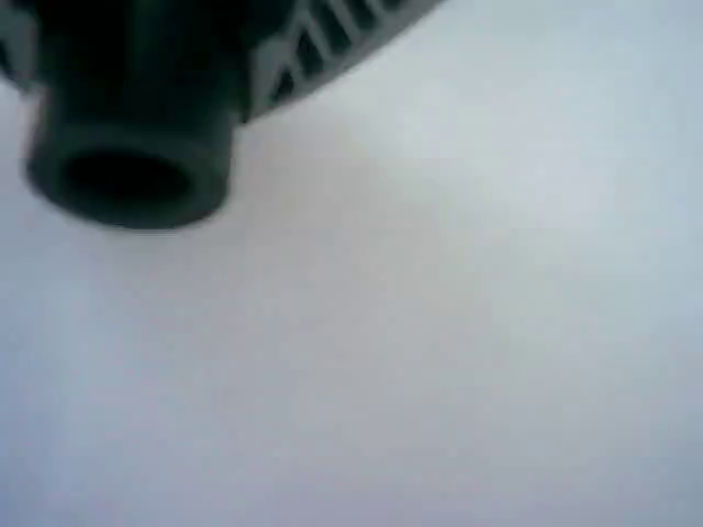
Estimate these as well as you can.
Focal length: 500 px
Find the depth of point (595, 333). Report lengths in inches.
About 6.4 in.
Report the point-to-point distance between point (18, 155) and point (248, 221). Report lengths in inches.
About 2.8 in.
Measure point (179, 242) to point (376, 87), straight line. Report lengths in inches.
About 3.0 in.
